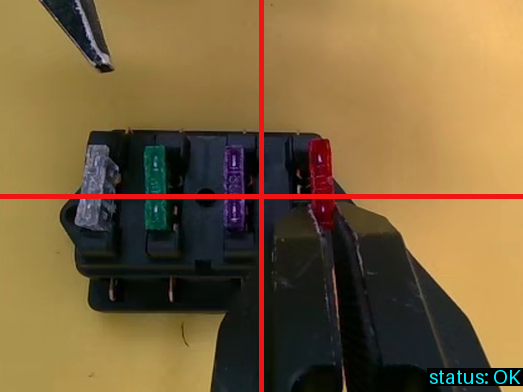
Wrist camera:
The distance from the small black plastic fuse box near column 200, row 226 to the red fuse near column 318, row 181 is 1.5 inches.
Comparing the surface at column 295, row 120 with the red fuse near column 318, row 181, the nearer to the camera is the red fuse near column 318, row 181.
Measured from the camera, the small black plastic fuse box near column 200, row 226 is 5.2 inches away.
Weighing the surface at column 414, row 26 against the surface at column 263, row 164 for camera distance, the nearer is the surface at column 263, row 164.
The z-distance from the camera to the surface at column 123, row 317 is 5.4 inches.
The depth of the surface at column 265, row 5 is 6.6 inches.
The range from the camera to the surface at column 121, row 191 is 5.3 inches.
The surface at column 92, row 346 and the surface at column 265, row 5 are 4.8 inches apart.
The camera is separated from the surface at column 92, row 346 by 5.3 inches.
